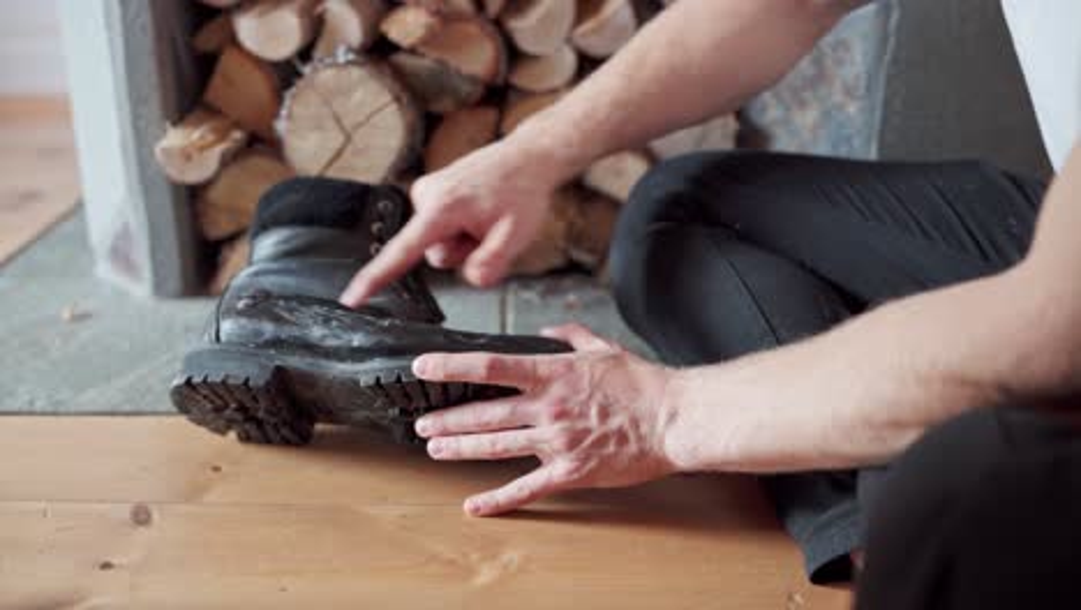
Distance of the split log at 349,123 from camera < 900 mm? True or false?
False
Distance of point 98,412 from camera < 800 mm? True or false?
False
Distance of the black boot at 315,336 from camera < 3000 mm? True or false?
True
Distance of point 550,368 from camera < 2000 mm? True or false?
True
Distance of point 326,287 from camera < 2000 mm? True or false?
True
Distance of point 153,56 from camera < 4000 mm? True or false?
True
